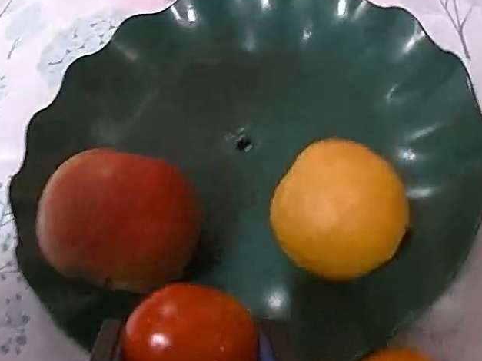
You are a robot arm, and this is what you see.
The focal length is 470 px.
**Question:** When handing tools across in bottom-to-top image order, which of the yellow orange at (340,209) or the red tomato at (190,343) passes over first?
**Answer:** The red tomato

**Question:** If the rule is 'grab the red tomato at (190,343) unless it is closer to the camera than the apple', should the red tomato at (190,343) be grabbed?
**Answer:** No

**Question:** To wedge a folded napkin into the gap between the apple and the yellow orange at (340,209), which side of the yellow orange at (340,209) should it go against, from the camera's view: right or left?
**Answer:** Left

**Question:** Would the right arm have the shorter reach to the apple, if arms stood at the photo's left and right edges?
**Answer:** No

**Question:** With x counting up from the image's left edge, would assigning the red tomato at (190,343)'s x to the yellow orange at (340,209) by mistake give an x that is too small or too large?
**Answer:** Too small

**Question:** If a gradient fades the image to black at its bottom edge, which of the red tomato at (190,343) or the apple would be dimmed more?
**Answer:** The red tomato

